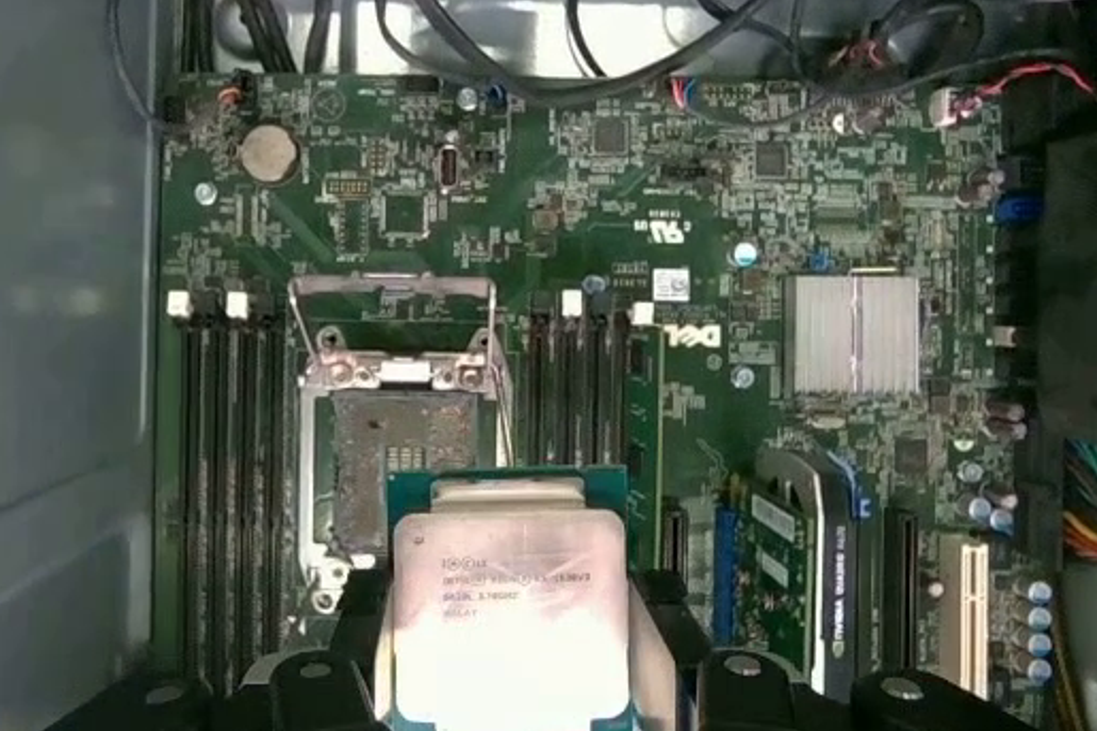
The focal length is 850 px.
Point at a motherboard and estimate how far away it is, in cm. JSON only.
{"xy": [420, 273], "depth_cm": 30.4}
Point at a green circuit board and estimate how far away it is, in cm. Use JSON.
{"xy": [629, 203], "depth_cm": 30.4}
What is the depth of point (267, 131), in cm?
30.0
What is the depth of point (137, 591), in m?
0.298
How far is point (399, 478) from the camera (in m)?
0.158
